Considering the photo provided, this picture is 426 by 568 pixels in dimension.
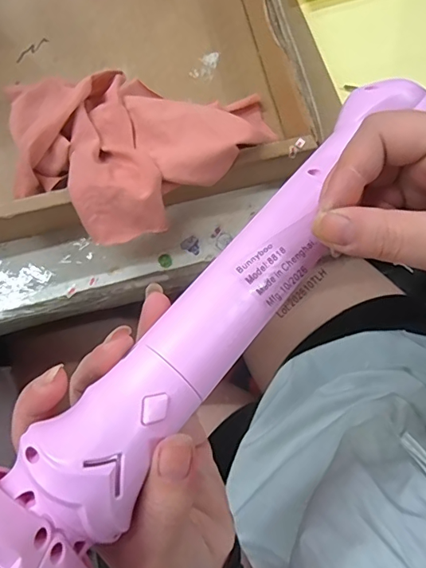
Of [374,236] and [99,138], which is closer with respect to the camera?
[374,236]

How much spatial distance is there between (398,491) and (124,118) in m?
0.294

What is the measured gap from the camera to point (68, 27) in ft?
1.300

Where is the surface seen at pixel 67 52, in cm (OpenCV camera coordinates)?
(-12.5, -19.8, 39.2)

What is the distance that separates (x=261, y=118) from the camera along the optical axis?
391 mm

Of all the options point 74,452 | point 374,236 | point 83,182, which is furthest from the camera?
point 83,182

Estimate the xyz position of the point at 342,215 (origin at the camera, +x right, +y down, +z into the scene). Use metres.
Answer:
(0.053, -0.028, 0.196)

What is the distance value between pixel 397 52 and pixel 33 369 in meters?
0.480

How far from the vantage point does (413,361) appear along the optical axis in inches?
16.32

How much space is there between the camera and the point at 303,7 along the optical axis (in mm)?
409

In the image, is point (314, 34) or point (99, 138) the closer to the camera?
point (99, 138)

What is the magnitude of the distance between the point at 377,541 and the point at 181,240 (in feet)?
0.756

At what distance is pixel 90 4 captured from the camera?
0.400 meters

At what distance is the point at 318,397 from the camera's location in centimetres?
40.7

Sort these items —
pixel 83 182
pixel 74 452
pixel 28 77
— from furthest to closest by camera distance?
pixel 28 77
pixel 83 182
pixel 74 452

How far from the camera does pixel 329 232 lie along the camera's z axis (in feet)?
0.647

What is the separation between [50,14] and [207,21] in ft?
0.455

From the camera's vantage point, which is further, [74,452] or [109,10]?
[109,10]

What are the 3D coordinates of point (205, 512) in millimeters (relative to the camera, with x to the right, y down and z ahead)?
(-4, 107, 238)

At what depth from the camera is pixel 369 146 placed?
0.191m

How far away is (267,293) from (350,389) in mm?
227

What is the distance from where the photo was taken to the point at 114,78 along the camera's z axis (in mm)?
359

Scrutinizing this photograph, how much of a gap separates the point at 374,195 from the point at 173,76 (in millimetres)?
244
